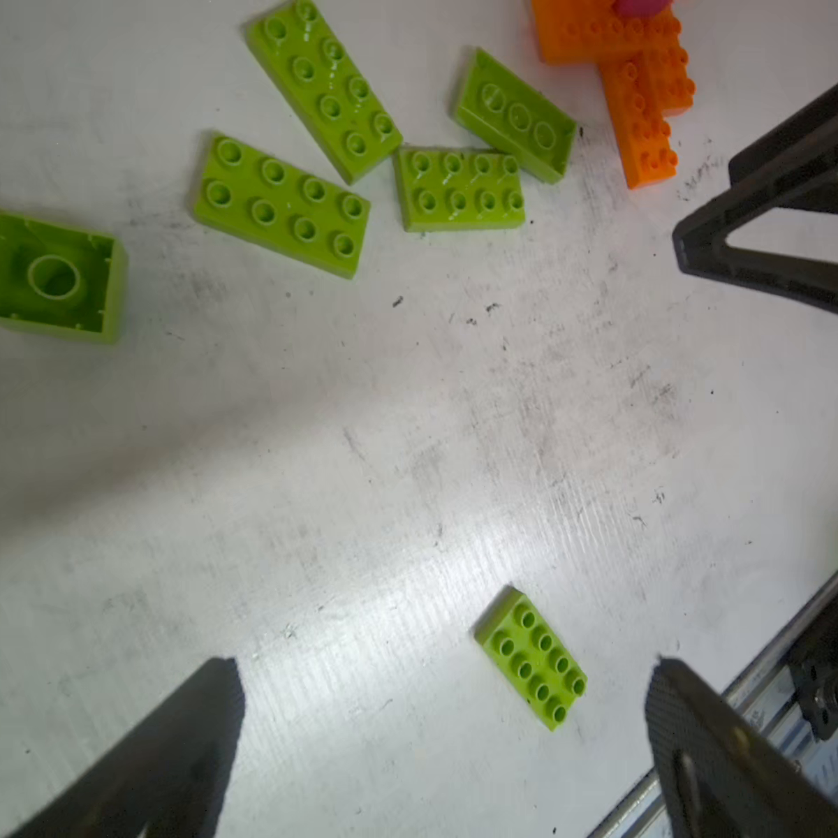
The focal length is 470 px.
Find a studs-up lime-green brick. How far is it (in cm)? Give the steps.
Location: (297, 47)
Edge pixels: (293, 109), (355, 66)
Span in the image = √((355 - 293)² + (109 - 66)²) = 75 px
Actual span ≈ 3.3 cm
Distance from the camera = focal length × actual span / span in the image = 470 × 3.3 / 75 = 20.7 cm
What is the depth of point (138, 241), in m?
0.173
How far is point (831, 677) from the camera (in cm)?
33.4
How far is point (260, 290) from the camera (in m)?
0.191
